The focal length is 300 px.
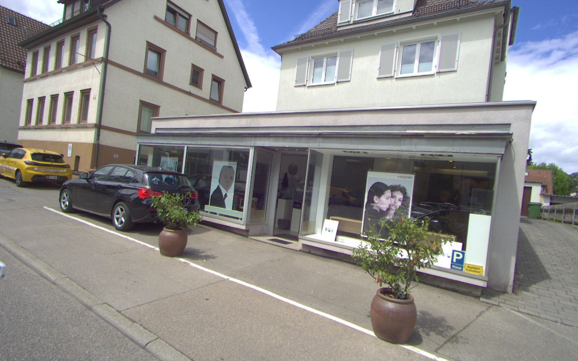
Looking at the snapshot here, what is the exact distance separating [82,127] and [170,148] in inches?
247

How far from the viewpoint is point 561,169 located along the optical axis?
74780 mm

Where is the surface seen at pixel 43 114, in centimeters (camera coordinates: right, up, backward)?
(-1426, 371, -1765)

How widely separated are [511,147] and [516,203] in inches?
35.4

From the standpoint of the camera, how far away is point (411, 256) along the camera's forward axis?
5527 mm

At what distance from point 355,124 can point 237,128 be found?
11.6ft

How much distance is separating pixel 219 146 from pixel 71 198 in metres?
3.99

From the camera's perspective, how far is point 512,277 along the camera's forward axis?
4.93 meters

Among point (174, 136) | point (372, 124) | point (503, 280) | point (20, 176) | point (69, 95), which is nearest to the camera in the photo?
point (503, 280)

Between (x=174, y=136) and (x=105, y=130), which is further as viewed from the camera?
(x=105, y=130)

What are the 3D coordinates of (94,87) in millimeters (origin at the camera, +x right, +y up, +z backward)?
(-8826, 4066, -13865)

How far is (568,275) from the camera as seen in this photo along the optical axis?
19.5ft

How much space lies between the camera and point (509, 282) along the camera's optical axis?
4949mm

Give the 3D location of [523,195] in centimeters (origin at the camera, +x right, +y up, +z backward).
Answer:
(387, -23, -498)

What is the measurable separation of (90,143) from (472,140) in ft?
48.6

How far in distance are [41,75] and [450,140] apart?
21577mm

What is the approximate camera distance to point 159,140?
378 inches

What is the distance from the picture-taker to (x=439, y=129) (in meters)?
5.79

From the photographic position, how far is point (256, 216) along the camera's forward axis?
7623mm

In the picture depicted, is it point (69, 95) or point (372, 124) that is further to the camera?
point (69, 95)

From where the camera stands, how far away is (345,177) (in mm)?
12759

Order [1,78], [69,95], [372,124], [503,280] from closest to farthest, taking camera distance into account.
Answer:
[503,280] → [372,124] → [69,95] → [1,78]
